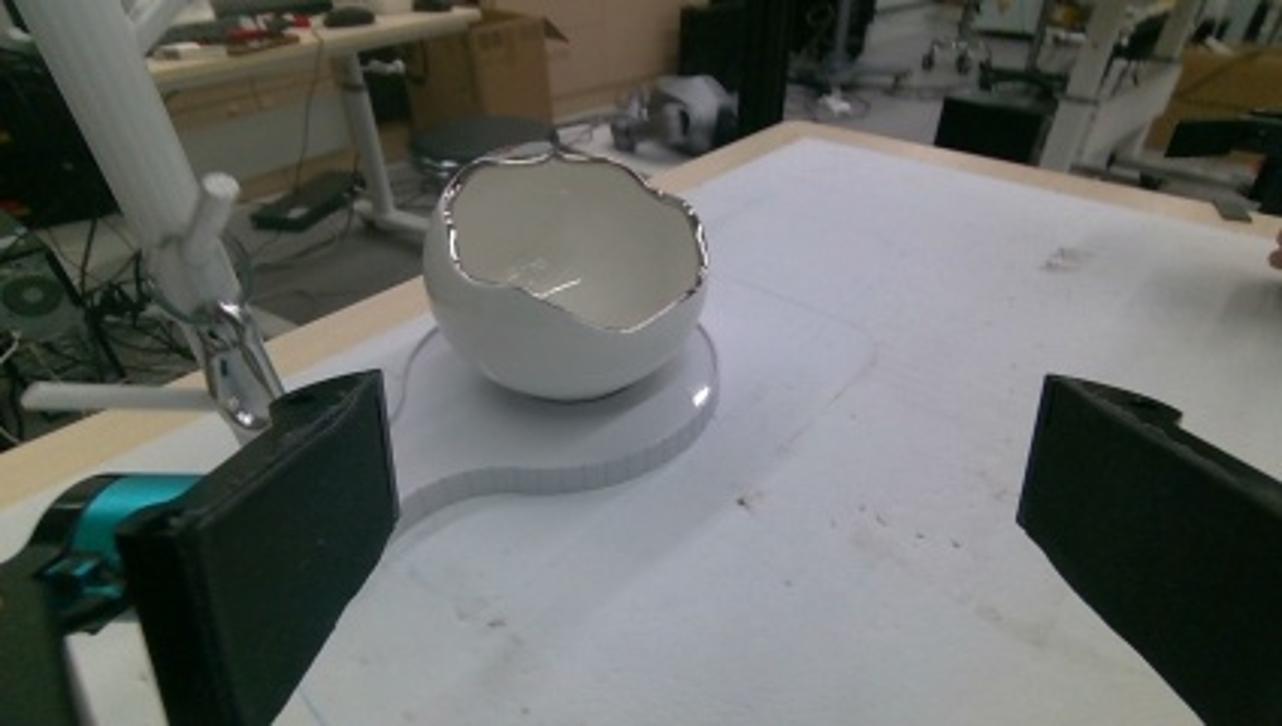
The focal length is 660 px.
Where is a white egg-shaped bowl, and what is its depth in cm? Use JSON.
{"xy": [566, 249], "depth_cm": 36.3}
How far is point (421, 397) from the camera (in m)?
0.332
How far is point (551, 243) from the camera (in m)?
0.361
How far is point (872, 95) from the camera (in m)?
3.336
